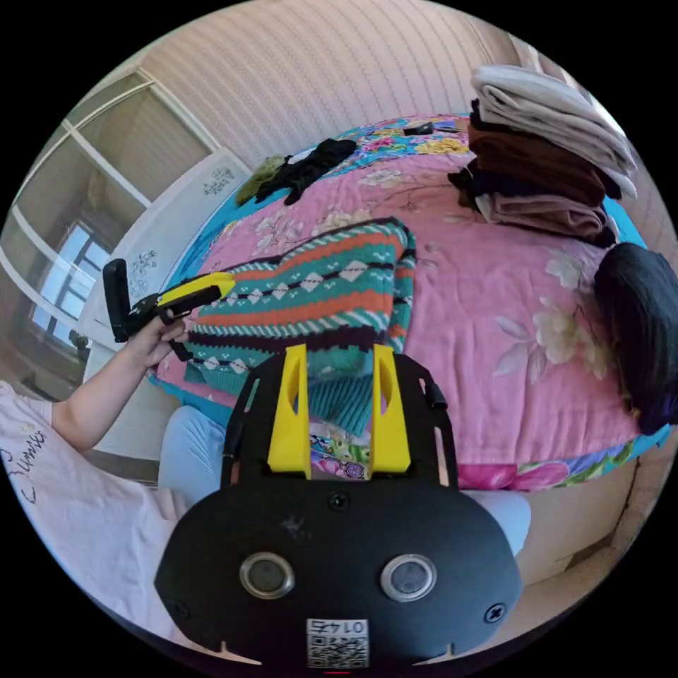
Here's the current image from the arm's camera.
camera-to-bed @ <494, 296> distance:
20.7cm
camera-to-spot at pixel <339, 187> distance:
47.9cm
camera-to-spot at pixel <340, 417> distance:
21.7cm
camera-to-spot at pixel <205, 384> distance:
38.9cm
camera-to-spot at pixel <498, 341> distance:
18.9cm
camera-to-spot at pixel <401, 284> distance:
25.5cm
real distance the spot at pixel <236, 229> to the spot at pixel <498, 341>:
96.6cm
